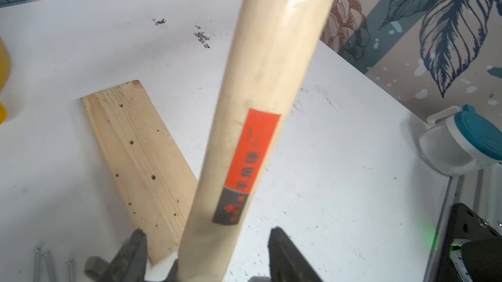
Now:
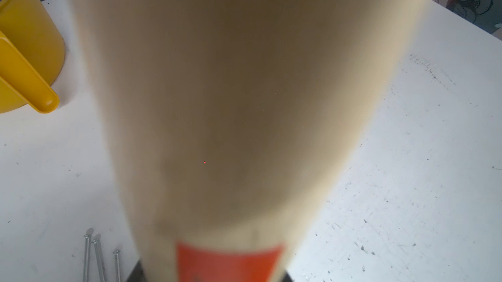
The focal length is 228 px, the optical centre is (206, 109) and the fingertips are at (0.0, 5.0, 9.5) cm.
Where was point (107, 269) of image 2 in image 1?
[58, 279]
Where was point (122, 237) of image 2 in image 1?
[75, 247]
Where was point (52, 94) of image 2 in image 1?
[0, 108]
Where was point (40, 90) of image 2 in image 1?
out of view
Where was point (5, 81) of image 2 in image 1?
out of view
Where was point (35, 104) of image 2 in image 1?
out of view
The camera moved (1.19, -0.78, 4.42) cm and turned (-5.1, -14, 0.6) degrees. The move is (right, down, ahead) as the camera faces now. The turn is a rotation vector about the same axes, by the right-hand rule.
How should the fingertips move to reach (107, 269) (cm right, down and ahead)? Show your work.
Match in image 1: (58, 279)
Lens distortion: small
With the camera's turn undone = (58, 279) rotated by (5.1, 14, -0.6) degrees = (134, 234)
Parallax in y = 234 - 269 = -35 px
Pixels from centre = 234 - 109 = 125 px
Depth = (focal length × move down - pixels from centre × move ahead) / parallax = (228 × (-0.78) - 125 × 4.42) / (-35) = (-177.84 - 552.5) / (-35) = -730.34 / (-35) = 20.9 cm
Right of the camera ≈ -9.1 cm
Down from the camera ≈ 13.8 cm
Offset = (right, down, depth) - fingertips = (-9.1, 13.8, 20.9) - (0.0, 5.0, 9.5) = (-9.1, 8.8, 11.4) cm
Would closing now pinch that exact spot? no
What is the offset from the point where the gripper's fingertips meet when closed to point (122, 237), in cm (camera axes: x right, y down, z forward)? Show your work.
Match in image 1: (75, 247)
Lens distortion: small
With the camera's turn undone = (75, 247) rotated by (5.1, 14, -0.6) degrees = (146, 210)
Parallax in y = 210 - 237 = -27 px
Pixels from centre = 210 - 109 = 101 px
Depth = (focal length × move down - pixels from centre × move ahead) / parallax = (228 × (-0.78) - 101 × 4.42) / (-27) = (-177.84 - 446.42) / (-27) = -624.26 / (-27) = 23.1 cm
Right of the camera ≈ -8.5 cm
Down from the camera ≈ 12.2 cm
Offset = (right, down, depth) - fingertips = (-8.5, 12.2, 23.1) - (0.0, 5.0, 9.5) = (-8.5, 7.2, 13.6) cm
Would closing now pinch that exact spot? no
